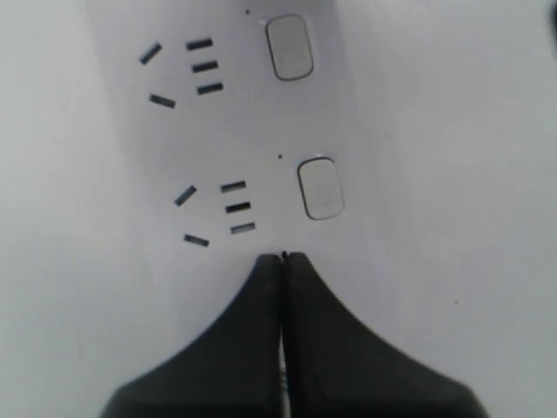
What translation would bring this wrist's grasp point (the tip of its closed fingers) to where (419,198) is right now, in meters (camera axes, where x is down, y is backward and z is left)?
(-0.029, -0.027, -0.047)

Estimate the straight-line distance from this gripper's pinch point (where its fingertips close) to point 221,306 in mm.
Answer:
25

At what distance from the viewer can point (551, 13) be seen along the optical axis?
14.2cm

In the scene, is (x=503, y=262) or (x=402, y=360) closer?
(x=402, y=360)

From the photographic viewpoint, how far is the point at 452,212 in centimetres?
14.8

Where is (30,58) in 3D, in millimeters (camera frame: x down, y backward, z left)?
(-42, -140, 80)

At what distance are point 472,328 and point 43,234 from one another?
15.1cm

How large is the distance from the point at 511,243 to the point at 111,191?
0.451ft

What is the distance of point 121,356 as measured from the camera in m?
0.150

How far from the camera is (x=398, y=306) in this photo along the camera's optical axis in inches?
5.90

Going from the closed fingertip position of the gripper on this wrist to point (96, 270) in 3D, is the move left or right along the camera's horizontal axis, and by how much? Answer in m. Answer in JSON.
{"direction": "left", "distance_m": 0.063}

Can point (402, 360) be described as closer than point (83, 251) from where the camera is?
Yes

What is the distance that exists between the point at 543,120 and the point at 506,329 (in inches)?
2.88

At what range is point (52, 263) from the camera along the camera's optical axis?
147mm

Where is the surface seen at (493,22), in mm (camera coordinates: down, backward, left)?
(-55, -142, -71)

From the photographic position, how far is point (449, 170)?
14.6cm

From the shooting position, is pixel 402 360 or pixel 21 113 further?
pixel 21 113

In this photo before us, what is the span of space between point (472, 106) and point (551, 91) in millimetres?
27

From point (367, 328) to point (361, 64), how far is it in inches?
3.65

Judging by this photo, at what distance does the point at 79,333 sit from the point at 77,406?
2.6 cm

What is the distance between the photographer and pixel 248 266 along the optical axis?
13.4 cm

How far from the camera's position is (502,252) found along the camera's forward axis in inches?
5.87

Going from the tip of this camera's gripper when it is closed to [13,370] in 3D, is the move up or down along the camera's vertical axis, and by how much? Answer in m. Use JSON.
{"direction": "down", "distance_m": 0.031}

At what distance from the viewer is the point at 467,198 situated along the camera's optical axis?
147mm

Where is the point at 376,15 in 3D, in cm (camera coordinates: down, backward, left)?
(-5.7, -14.1, -3.3)
